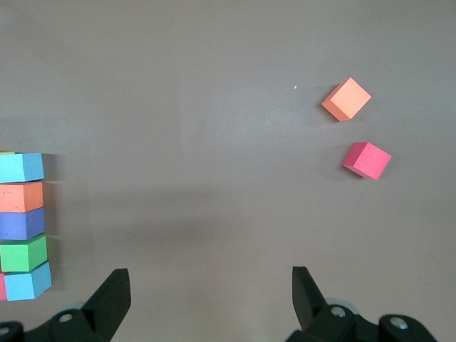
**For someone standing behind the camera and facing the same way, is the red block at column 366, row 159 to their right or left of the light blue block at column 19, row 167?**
Right.

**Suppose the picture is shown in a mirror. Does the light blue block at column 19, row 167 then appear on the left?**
No.

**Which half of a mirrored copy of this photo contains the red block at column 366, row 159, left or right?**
Left.

